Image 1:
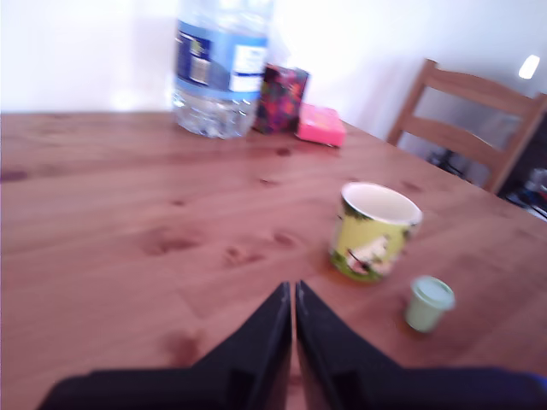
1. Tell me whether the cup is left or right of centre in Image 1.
Right.
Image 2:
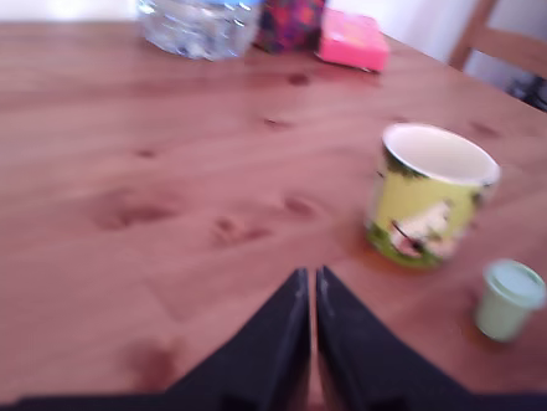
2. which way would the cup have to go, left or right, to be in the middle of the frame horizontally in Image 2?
Left.
